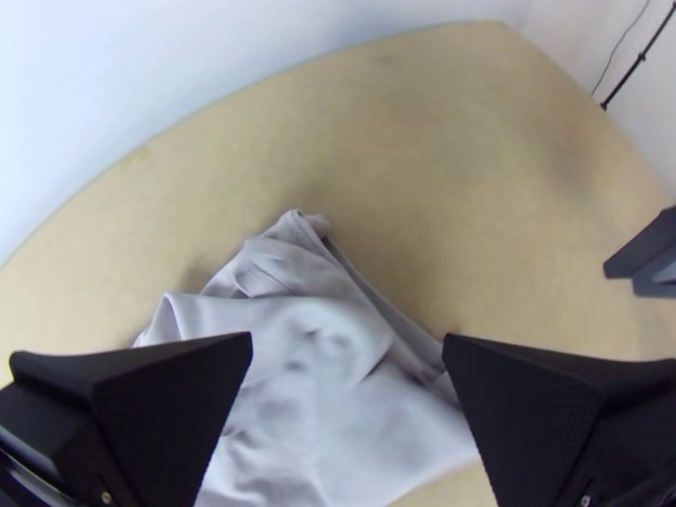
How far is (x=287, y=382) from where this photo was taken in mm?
207

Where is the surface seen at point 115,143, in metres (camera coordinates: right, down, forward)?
(-0.250, -0.124, 0.286)

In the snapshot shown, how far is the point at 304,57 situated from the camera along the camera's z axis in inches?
14.43

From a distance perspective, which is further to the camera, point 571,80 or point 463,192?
point 571,80

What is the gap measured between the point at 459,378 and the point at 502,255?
0.201m

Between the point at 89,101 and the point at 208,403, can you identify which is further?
the point at 89,101

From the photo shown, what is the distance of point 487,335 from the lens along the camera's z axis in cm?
23.5

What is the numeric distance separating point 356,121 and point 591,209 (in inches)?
11.07

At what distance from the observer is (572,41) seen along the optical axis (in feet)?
2.426

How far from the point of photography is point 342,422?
20.1 cm

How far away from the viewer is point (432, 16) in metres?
0.412

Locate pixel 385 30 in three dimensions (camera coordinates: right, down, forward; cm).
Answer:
(6.8, -33.3, 39.6)

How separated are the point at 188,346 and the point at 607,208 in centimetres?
42.6

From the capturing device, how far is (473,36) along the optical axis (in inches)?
15.29

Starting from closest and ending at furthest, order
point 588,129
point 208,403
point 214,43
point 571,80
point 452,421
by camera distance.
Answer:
point 208,403 < point 452,421 < point 214,43 < point 588,129 < point 571,80

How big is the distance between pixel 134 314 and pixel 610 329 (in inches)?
17.65

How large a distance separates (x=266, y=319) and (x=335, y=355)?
5.2cm

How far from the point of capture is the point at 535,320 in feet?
0.786

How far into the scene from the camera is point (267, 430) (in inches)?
7.61

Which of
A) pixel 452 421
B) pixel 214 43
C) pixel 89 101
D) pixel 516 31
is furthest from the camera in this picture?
pixel 516 31

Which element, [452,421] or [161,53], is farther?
[161,53]

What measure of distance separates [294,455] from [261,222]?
0.595ft

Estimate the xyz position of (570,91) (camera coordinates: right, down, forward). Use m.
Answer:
(0.361, -0.257, 0.363)
